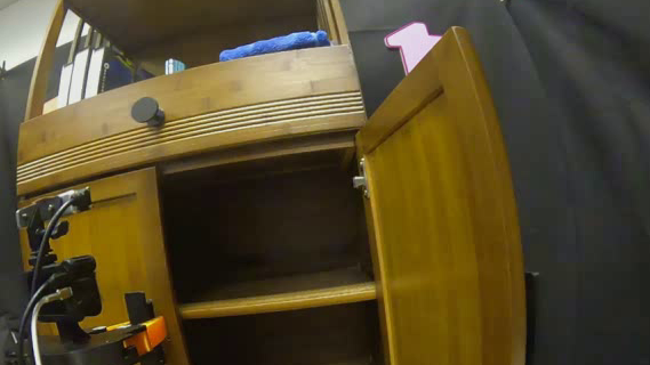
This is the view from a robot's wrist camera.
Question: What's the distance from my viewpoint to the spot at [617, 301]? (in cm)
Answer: Roughly 74.1 centimetres from the viewpoint.

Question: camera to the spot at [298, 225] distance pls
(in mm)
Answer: 860 millimetres or so.

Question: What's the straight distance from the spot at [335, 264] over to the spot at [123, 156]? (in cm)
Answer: Approximately 54.8 centimetres.

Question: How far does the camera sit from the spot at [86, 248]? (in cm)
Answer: Roughly 46.6 centimetres from the viewpoint.

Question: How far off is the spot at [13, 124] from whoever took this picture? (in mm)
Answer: Its depth is about 976 millimetres.

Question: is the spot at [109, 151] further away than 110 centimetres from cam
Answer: No.

